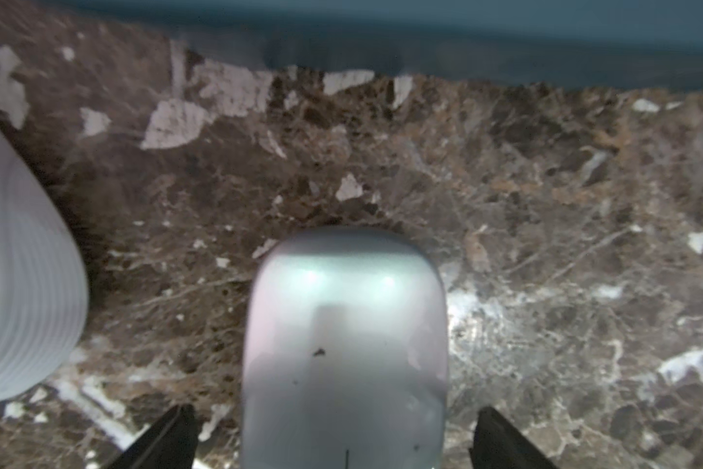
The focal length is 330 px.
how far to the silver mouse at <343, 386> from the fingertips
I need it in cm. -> The silver mouse at <343, 386> is 2.1 cm away.
